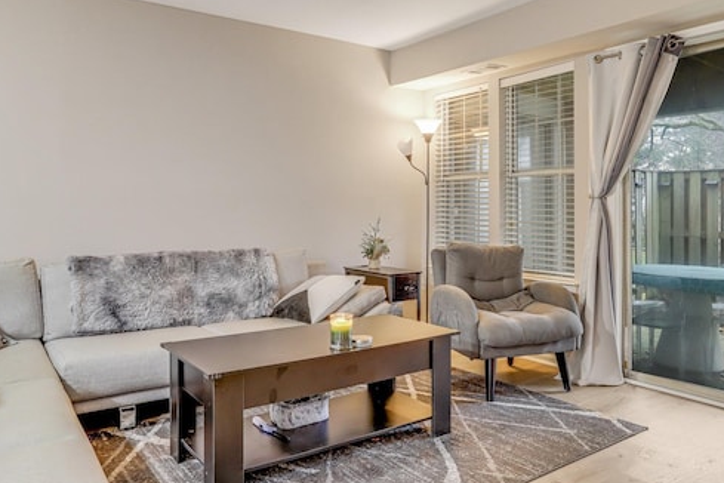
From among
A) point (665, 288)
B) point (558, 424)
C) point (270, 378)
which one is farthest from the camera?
point (665, 288)

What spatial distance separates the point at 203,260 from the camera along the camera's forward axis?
12.7ft

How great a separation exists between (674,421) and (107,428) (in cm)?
303

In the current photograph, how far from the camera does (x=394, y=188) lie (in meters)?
5.16

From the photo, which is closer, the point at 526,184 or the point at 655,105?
the point at 655,105

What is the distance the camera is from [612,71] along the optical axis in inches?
142

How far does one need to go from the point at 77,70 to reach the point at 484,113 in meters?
3.09

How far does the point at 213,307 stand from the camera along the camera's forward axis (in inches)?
149

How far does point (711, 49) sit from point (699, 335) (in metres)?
1.78

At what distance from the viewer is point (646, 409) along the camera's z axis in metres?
3.25

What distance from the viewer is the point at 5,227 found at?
3556 millimetres

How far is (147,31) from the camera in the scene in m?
3.93

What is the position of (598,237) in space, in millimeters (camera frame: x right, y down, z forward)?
(1580, -25, 3684)

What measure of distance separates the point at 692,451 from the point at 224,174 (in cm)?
342

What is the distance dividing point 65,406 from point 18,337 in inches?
48.4

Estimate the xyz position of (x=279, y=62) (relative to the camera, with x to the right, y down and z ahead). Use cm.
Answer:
(-65, -141, 447)

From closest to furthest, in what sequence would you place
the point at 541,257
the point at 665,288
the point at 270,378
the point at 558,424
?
1. the point at 270,378
2. the point at 558,424
3. the point at 665,288
4. the point at 541,257

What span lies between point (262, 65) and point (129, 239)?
1630 mm

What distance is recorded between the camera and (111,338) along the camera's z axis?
3.30m

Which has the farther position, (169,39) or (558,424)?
(169,39)

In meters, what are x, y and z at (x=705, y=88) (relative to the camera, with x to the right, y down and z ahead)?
(2.13, -0.95, 3.35)

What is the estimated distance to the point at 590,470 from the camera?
98.6 inches
